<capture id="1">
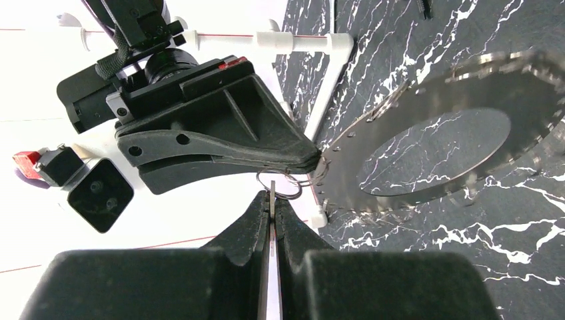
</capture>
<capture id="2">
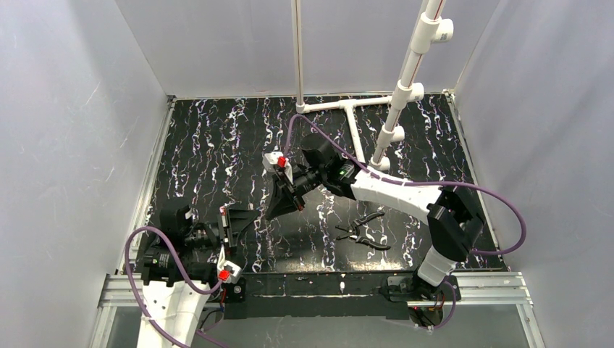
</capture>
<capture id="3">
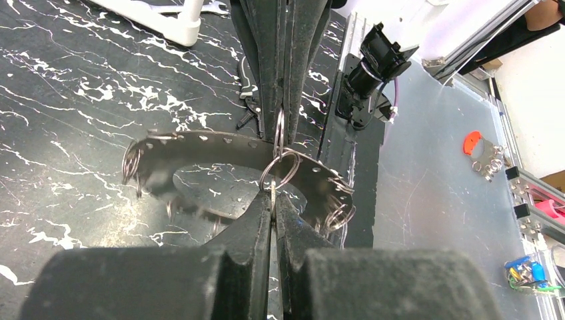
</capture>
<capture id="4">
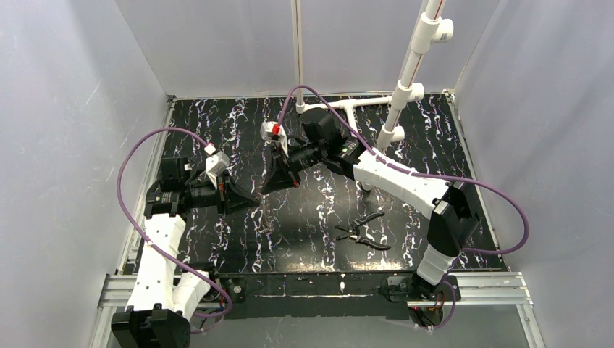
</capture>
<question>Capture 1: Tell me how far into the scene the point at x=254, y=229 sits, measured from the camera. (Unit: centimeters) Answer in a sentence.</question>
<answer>I'd say 9.2 cm.</answer>
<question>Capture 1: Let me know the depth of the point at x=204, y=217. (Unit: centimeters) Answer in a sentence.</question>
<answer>It's roughly 77.7 cm from the lens.</answer>
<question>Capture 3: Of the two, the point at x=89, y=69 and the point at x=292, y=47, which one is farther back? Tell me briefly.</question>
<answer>the point at x=89, y=69</answer>
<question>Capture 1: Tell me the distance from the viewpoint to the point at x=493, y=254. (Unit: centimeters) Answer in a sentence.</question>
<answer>The camera is 28.7 cm from the point at x=493, y=254.</answer>
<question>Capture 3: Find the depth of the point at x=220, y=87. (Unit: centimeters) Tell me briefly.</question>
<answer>Estimated at 46.7 cm.</answer>
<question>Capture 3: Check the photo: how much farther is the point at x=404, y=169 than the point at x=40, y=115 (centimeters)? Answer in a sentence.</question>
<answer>Depth difference is 22.7 cm.</answer>
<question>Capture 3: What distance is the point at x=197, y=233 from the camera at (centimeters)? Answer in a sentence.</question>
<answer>The depth is 34.8 cm.</answer>
